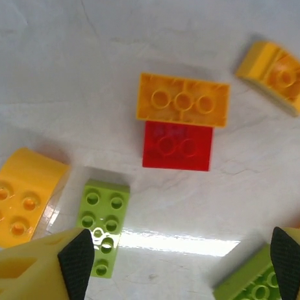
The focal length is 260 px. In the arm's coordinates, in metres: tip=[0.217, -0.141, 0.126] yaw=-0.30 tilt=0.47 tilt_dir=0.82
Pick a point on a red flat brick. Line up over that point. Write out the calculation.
Red flat brick: pixel (177, 145)
Where the gripper would land: (150, 185)
Error right in the image ~ 0.016 m
Error up in the image ~ 0.032 m
Image right, in the arm's axes = (cos(yaw), sin(yaw)) = (cos(-0.30), sin(-0.30)) = (0.955, -0.296)
Image up, in the arm's axes = (-sin(yaw), cos(yaw)) = (0.296, 0.955)
Move = error right * image right + error up * image up = 0.016 * (0.955, -0.296) + 0.032 * (0.296, 0.955) = (0.025, 0.026) m
New position = tip + move = (0.217, -0.141) + (0.025, 0.026) = (0.242, -0.115) m
Length of the move = sqrt(0.025**2 + 0.026**2) = 0.036 m
Lined up to begin with (within 0.02 m)? 0.036 >= 0.02, so no
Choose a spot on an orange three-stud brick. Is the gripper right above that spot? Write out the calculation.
Orange three-stud brick: pixel (182, 100)
Where the gripper would land: (150, 185)
Error right in the image ~ 0.020 m
Error up in the image ~ 0.064 m
Image right, in the arm's axes = (cos(yaw), sin(yaw)) = (cos(-0.30), sin(-0.30)) = (0.955, -0.296)
Image up, in the arm's axes = (-sin(yaw), cos(yaw)) = (0.296, 0.955)
Move = error right * image right + error up * image up = 0.020 * (0.955, -0.296) + 0.064 * (0.296, 0.955) = (0.038, 0.055) m
New position = tip + move = (0.217, -0.141) + (0.038, 0.055) = (0.255, -0.086) m
Length of the move = sqrt(0.038**2 + 0.055**2) = 0.067 m
Lined up (within 0.02 m)? 0.067 >= 0.02, so no
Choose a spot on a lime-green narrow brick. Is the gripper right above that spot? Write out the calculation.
Lime-green narrow brick: pixel (102, 225)
Where the gripper would land: (150, 185)
Error right in the image ~ -0.035 m
Error up in the image ~ -0.022 m
Image right, in the arm's axes = (cos(yaw), sin(yaw)) = (cos(-0.30), sin(-0.30)) = (0.955, -0.296)
Image up, in the arm's axes = (-sin(yaw), cos(yaw)) = (0.296, 0.955)
Move = error right * image right + error up * image up = -0.035 * (0.955, -0.296) + (-0.022) * (0.296, 0.955) = (-0.040, -0.011) m
New position = tip + move = (0.217, -0.141) + (-0.040, -0.011) = (0.177, -0.152) m
Length of the move = sqrt((-0.040)**2 + (-0.011)**2) = 0.041 m
Lined up (within 0.02 m)? 0.041 >= 0.02, so no
